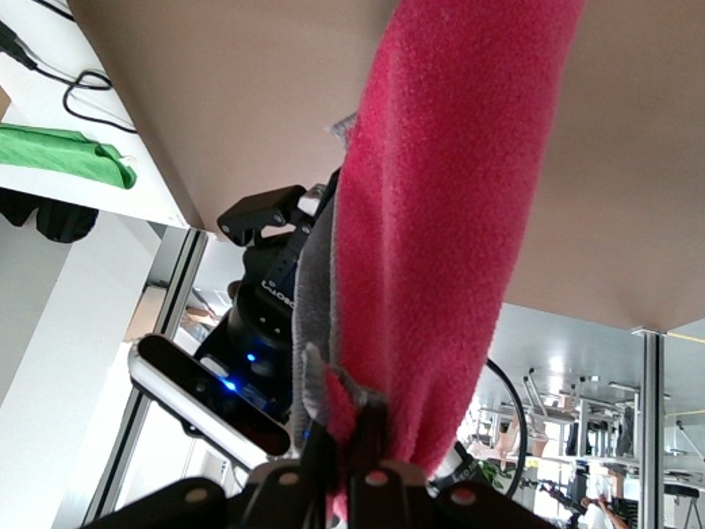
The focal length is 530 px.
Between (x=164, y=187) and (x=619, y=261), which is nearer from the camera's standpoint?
(x=619, y=261)

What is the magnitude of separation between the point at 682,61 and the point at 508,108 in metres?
0.46

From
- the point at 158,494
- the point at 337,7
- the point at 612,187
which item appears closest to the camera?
the point at 158,494

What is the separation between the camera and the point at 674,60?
0.50 meters

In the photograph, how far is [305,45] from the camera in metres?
0.61

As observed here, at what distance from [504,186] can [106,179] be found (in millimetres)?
1103

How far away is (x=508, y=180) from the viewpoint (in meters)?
0.17

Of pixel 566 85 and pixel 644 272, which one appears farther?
pixel 644 272

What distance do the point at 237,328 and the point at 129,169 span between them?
85.2 centimetres

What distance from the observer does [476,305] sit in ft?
0.53

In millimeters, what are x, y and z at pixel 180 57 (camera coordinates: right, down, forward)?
(-225, -272, 689)

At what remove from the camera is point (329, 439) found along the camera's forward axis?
0.469 feet

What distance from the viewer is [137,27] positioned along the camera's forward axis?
2.150ft

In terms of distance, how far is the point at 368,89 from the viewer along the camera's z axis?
0.20 m

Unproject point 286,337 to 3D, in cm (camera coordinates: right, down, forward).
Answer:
(-3.9, 4.3, 31.6)

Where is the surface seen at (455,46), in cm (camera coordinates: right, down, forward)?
(3.5, -7.4, 17.4)

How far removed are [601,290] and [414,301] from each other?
1.07m

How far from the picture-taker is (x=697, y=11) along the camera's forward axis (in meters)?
0.45

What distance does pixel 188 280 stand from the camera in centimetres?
125.6

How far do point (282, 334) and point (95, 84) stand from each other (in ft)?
2.20

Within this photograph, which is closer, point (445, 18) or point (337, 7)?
point (445, 18)

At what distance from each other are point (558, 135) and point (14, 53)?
0.76 metres

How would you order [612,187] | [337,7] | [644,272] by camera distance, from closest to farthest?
1. [337,7]
2. [612,187]
3. [644,272]
